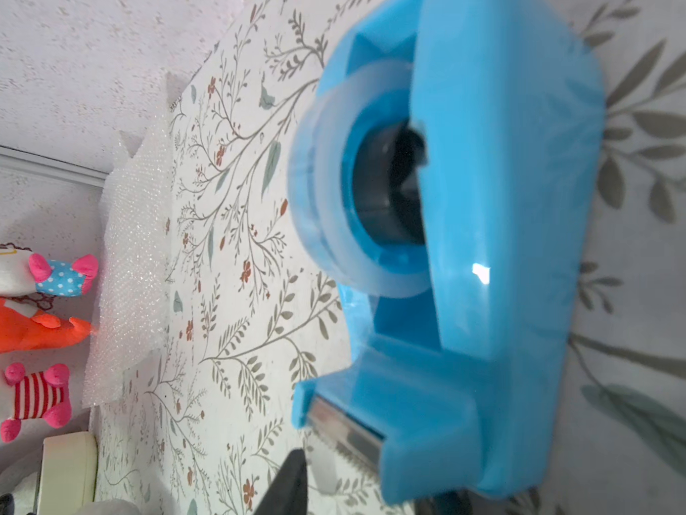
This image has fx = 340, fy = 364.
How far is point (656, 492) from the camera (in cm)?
6.4
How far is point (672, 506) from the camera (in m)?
0.063
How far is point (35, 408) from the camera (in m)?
0.645
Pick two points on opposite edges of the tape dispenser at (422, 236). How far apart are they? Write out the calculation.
True span ≈ 6.2 cm
Opposite edges: (291, 214), (579, 263)
Span in the image = √((579 - 291)² + (263 - 214)²) = 292 px
